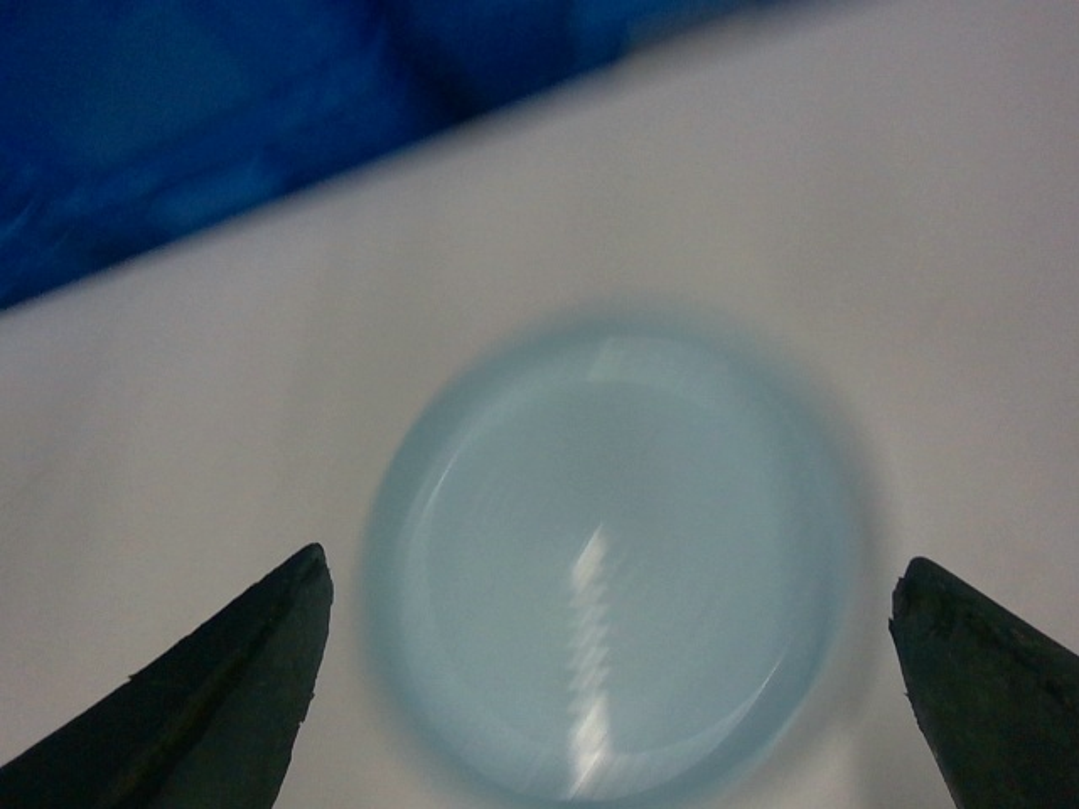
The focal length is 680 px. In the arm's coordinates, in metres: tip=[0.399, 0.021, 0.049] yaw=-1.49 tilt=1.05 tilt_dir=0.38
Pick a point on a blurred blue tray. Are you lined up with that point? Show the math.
Blurred blue tray: at (220, 110)
Going straight down, the gripper lands at: (778, 662)
Error right in the image ≈ -0.285 m
Error up in the image ≈ 0.326 m
Image right, in the arm's axes = (cos(yaw), sin(yaw)) = (cos(-1.49), sin(-1.49)) = (0.081, -0.997)
Image up, in the arm's axes = (-sin(yaw), cos(yaw)) = (0.997, 0.081)
Move = error right × image right + error up × image up = -0.285 × (0.081, -0.997) + 0.326 × (0.997, 0.081) = (0.302, 0.311) m
Goal = tip + move = (0.399, 0.021) + (0.302, 0.311) = (0.701, 0.332) m
Length of the move = √(0.302² + 0.311²) = 0.434 m
Lined up (within 0.02 m)? 0.434 ≥ 0.02, so no
